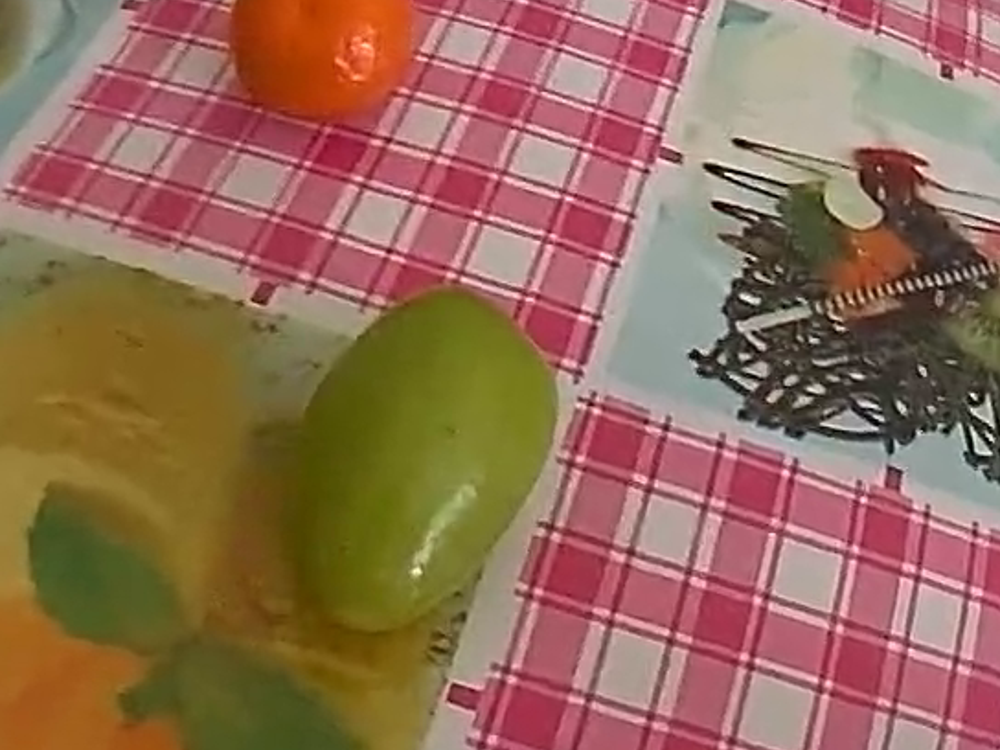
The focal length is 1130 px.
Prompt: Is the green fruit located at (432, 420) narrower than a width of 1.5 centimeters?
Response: No.

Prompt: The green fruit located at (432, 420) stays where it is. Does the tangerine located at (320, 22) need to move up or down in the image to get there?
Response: Down.

